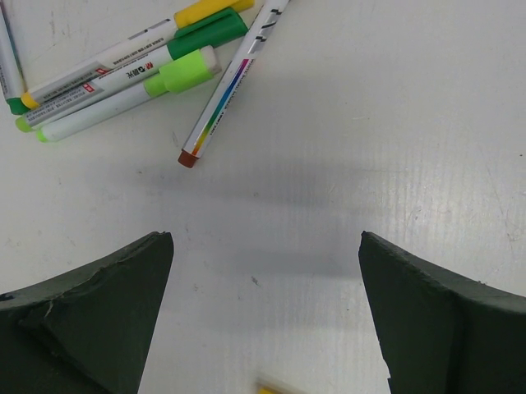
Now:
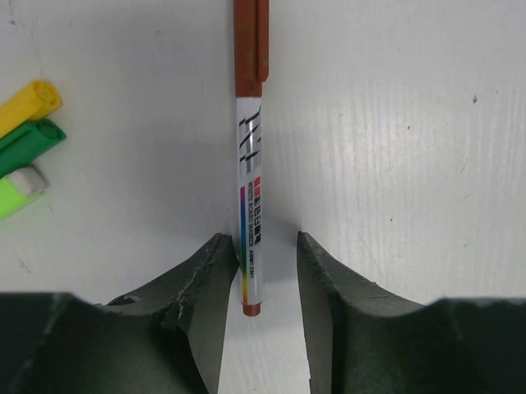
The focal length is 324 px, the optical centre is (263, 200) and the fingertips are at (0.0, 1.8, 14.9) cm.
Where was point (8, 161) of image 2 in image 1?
[206, 37]
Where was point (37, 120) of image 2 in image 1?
[236, 11]
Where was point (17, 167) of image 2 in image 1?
[210, 44]
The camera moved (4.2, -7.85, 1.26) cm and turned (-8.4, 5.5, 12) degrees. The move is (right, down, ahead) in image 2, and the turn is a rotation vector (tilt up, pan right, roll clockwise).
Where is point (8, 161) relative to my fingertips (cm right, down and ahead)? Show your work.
Match in image 1: (206, 37)
Lens distortion: small
With the camera's turn undone = (206, 37) rotated by (8.4, -5.5, -12) degrees = (124, -12)
Disparity in y = -12 - 161 = -173 px
Pixels from centre = -12 - 200 = -212 px
Depth = (focal length · move down - pixels from centre · move ahead) / disparity = (324 · (-7.85) - (-212) · 1.26) / (-173) = (-2543.4 - (-267.12)) / (-173) = -2276.28 / (-173) = 13.2 cm
Right of the camera ≈ -10.6 cm
Down from the camera ≈ -1.6 cm
Offset = (right, down, depth) - fingertips = (-10.6, -1.6, 13.2) - (0.0, 1.8, 14.9) = (-10.6, -3.4, -1.7) cm
Would closing now pinch that exact spot? no
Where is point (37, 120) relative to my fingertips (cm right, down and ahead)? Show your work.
Match in image 1: (236, 11)
Lens distortion: small
With the camera's turn undone = (236, 11) rotated by (8.4, -5.5, -12) degrees = (151, -49)
Disparity in y = -49 - 120 = -169 px
Pixels from centre = -49 - 200 = -249 px
Depth = (focal length · move down - pixels from centre · move ahead) / disparity = (324 · (-7.85) - (-249) · 1.26) / (-169) = (-2543.4 - (-313.74)) / (-169) = -2229.66 / (-169) = 13.2 cm
Right of the camera ≈ -9.4 cm
Down from the camera ≈ -3.3 cm
Offset = (right, down, depth) - fingertips = (-9.4, -3.3, 13.2) - (0.0, 1.8, 14.9) = (-9.4, -5.1, -1.7) cm
Would closing now pinch that exact spot? no
